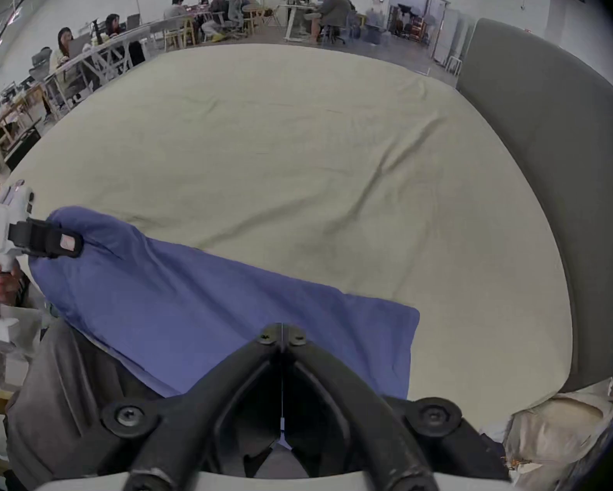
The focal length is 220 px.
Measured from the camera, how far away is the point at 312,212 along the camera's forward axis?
31.0 cm

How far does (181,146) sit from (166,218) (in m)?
0.182

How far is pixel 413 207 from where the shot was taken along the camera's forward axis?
33.7 cm

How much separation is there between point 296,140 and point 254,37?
497.9 centimetres

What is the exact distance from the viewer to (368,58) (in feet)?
2.864

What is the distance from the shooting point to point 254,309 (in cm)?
23.3

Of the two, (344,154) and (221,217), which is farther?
(344,154)

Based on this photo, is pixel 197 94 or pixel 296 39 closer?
pixel 197 94

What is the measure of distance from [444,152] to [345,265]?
1.367ft

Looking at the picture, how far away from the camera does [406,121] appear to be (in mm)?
495

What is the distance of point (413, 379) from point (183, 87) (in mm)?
897

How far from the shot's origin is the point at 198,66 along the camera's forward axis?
63.7cm

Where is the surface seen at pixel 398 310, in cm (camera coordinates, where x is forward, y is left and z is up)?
(25.2, -11.3, -8.1)

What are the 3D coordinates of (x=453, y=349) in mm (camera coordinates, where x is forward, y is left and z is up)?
(235, -200, -140)

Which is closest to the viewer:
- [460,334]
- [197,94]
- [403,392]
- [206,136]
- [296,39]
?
[403,392]

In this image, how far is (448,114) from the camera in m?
0.590

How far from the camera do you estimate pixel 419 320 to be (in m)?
0.251

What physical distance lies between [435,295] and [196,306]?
0.997 feet

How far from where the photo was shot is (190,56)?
76.3cm

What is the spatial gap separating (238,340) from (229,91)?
2.028 ft

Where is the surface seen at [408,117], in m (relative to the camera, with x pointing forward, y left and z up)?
(0.511, -0.299, 0.350)

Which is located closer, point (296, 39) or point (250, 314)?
point (250, 314)

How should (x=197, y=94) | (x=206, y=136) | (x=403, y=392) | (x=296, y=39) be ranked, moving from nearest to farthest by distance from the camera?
1. (x=403, y=392)
2. (x=206, y=136)
3. (x=197, y=94)
4. (x=296, y=39)
